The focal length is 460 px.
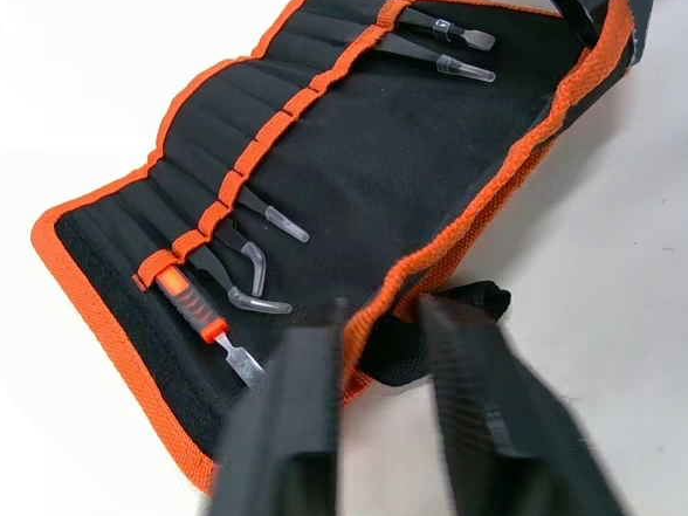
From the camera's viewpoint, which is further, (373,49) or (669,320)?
(373,49)

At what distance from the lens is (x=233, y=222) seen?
167 millimetres

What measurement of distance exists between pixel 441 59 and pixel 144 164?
0.441 feet

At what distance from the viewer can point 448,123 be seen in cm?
16.0

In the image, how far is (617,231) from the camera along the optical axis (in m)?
0.122

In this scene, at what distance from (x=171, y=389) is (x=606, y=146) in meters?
0.146

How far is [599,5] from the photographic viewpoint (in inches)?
4.85

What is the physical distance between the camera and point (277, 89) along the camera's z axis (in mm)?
193

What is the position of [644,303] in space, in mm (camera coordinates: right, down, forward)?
(74, 11, 113)

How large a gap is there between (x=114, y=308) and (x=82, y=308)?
0.52 inches

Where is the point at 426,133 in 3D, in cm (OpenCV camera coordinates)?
(2.9, -4.3, 16.1)

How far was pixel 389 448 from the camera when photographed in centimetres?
11.4

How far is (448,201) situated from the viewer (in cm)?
14.4

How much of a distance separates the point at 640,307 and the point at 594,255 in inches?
0.67

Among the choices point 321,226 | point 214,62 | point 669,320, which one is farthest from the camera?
point 214,62

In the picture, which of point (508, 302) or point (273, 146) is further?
point (273, 146)

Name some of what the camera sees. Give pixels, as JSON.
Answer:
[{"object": "short black strap", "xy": [456, 307]}]

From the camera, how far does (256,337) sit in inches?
5.51
